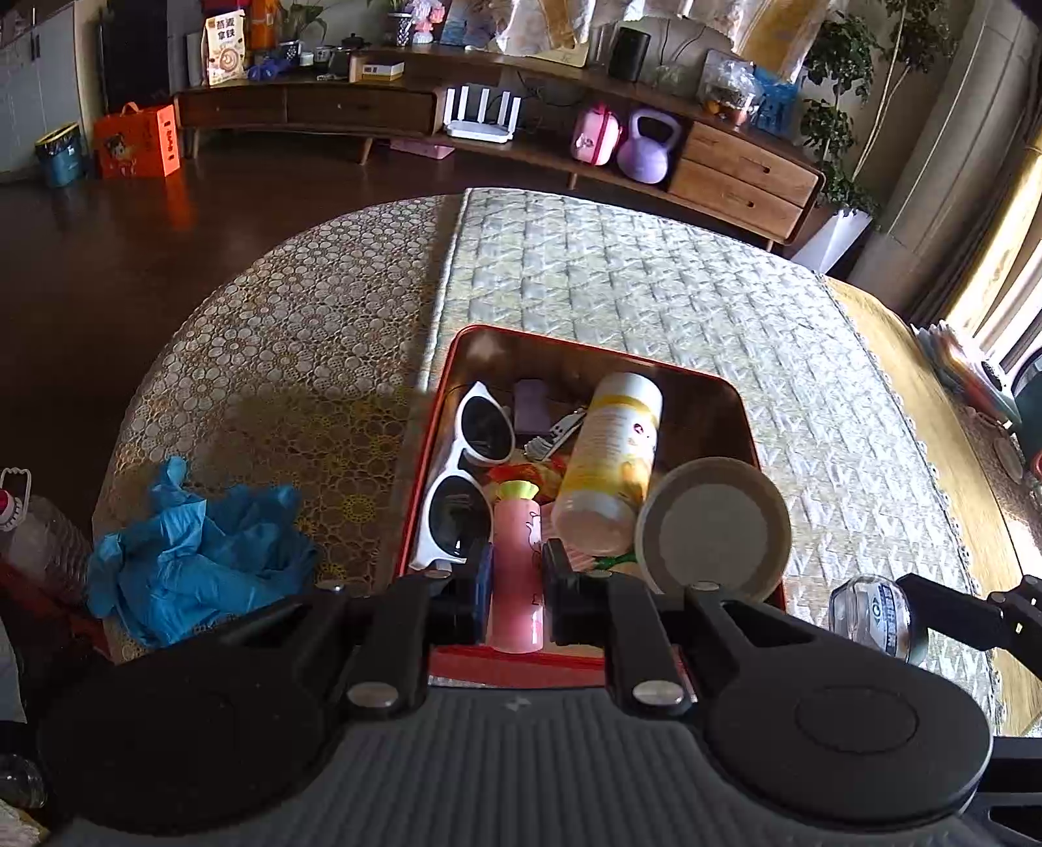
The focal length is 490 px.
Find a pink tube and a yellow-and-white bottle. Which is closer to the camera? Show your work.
Pink tube: at (514, 521), depth: about 15.0 cm
Yellow-and-white bottle: at (612, 456), depth: about 24.5 cm
Compare the depths: 15.0 < 24.5
Closer to the camera: pink tube
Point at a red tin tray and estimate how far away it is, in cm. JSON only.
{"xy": [455, 364], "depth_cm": 26.9}
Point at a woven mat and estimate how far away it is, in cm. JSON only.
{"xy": [651, 287], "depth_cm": 45.5}
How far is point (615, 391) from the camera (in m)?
0.280
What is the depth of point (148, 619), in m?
0.170
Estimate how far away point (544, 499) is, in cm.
25.8
